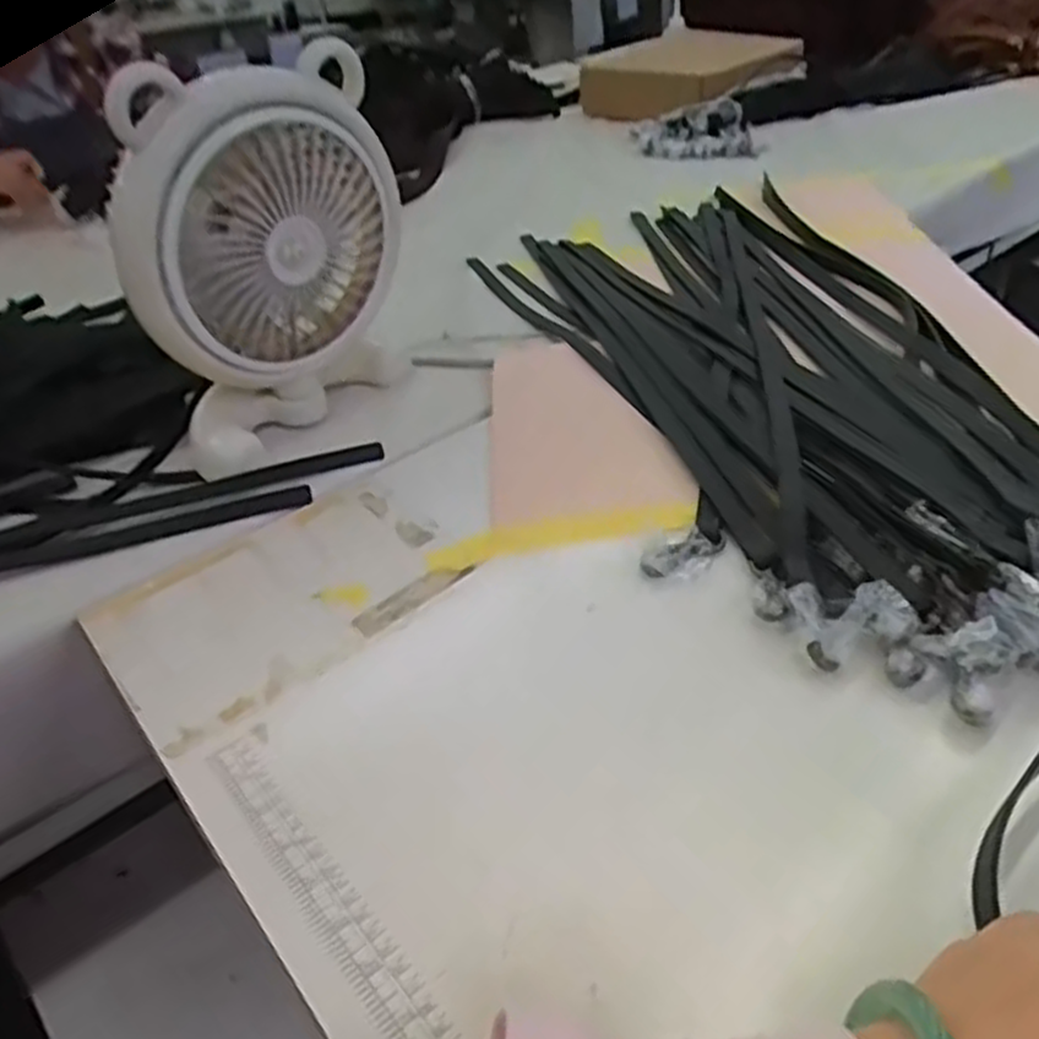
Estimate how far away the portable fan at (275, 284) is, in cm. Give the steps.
Edge pixels: (251, 64), (251, 469)
Real size ~ 31.5 cm
Size in the image = 469 - 64 = 405 px
Focal length ~ 890 px
Distance from the camera = focal length * real size / size in the image = 890 * 31.5 / 405 = 69.2 cm
